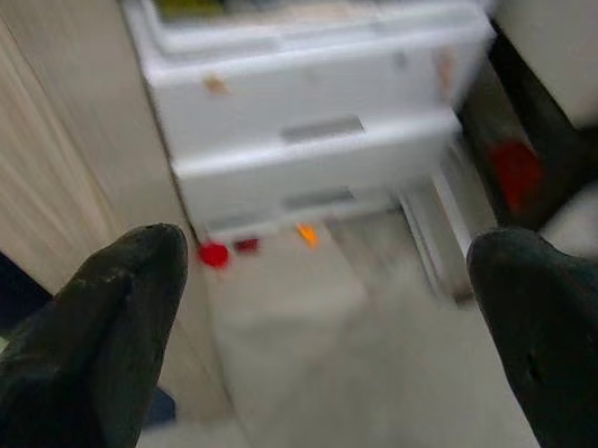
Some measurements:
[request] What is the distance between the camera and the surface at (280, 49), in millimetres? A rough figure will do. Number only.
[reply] 505
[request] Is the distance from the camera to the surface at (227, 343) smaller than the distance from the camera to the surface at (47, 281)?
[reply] No
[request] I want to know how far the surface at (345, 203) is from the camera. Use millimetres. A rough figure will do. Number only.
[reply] 812
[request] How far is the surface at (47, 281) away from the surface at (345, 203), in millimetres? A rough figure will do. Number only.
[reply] 628
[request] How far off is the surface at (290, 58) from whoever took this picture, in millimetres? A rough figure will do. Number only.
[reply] 506
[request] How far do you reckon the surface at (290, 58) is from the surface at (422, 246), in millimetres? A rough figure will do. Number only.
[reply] 499
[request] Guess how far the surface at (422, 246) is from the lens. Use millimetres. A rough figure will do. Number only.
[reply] 873
